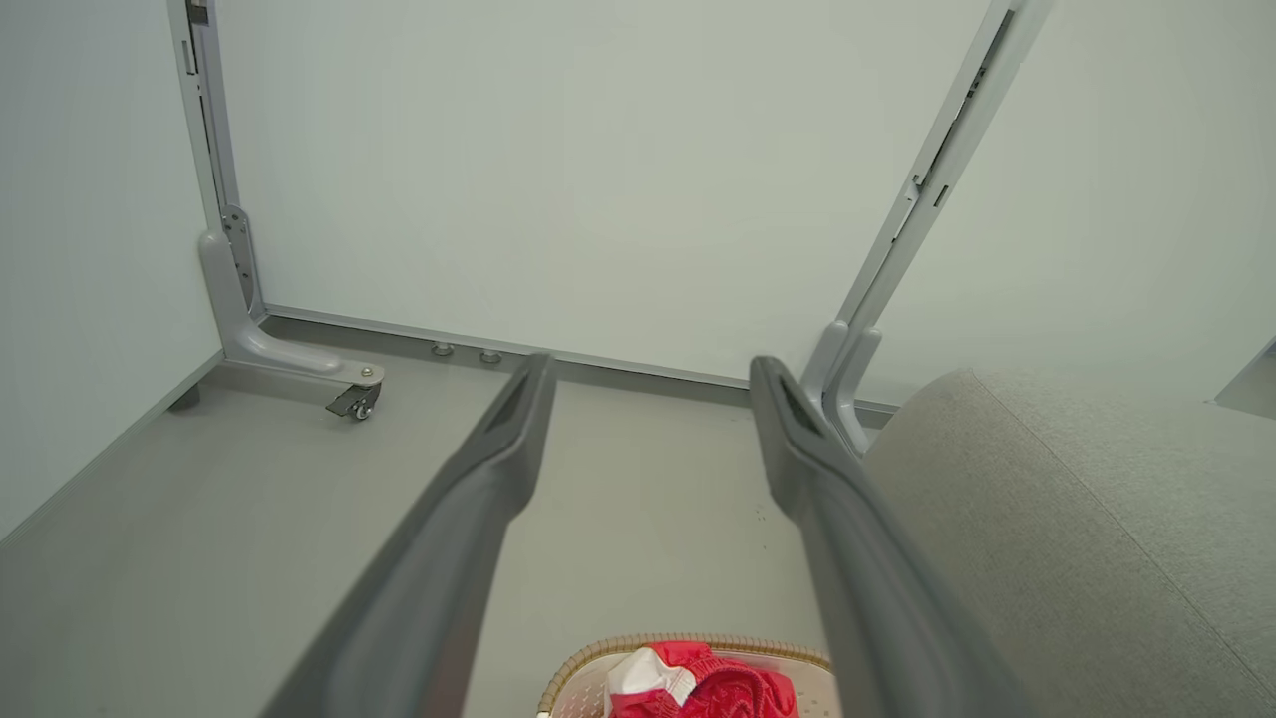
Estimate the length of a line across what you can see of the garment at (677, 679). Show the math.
Physical size ≈ 15.3 cm
Opposite edges: (608, 679), (788, 679)
Size in the image = 788 - 608 = 180 px
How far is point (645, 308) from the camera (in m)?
0.821
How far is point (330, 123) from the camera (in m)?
0.635
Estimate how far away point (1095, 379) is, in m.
0.615
